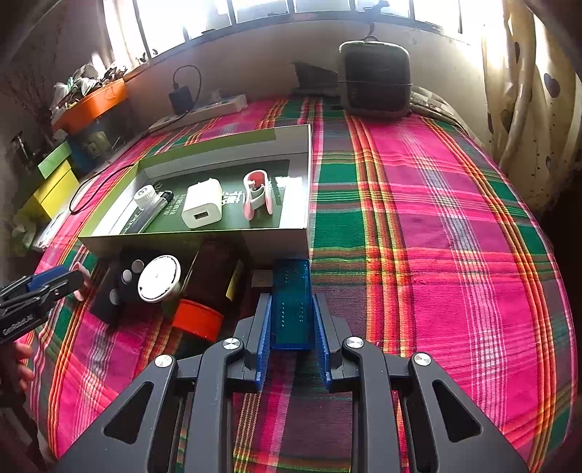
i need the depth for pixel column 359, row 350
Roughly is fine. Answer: I'd say 7 cm.
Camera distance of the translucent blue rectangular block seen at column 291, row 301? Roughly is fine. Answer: 12 cm or so.
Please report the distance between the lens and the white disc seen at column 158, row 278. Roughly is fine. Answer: Its depth is about 12 cm.
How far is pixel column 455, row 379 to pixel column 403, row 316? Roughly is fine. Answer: Looks like 5 cm.
